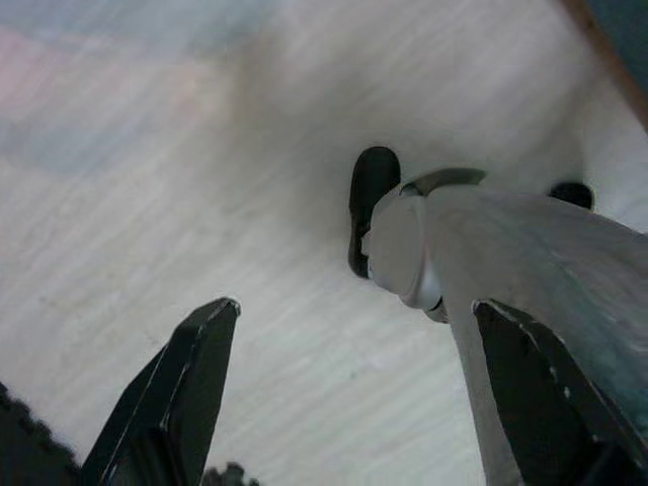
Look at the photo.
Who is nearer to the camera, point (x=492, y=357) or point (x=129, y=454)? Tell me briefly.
point (x=129, y=454)
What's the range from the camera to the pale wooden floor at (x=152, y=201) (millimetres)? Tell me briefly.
Looks like 570 millimetres.
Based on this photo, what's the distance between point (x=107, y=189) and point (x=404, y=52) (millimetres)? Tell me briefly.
433 millimetres or so.
